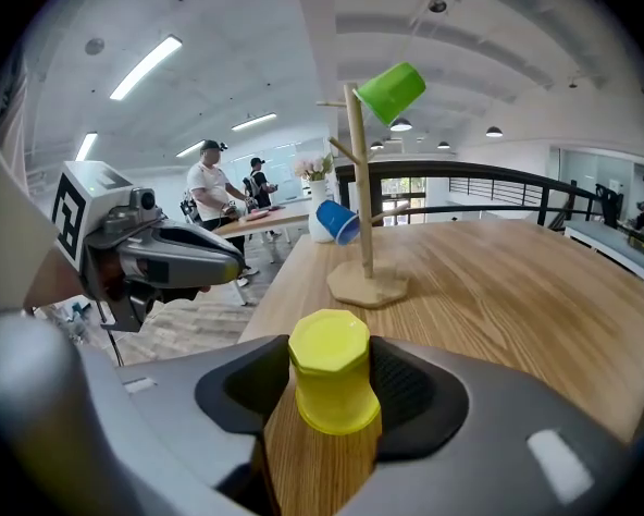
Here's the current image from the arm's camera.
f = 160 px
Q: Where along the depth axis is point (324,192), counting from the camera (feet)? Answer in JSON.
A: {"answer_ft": 1.7}
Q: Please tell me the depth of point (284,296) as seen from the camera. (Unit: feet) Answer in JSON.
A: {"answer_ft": 1.0}
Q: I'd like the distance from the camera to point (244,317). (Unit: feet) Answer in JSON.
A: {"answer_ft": 4.5}
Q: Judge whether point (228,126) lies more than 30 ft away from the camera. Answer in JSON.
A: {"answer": false}
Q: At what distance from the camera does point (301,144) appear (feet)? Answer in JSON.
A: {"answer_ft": 14.7}
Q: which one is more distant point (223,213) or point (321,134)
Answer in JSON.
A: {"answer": "point (321,134)"}
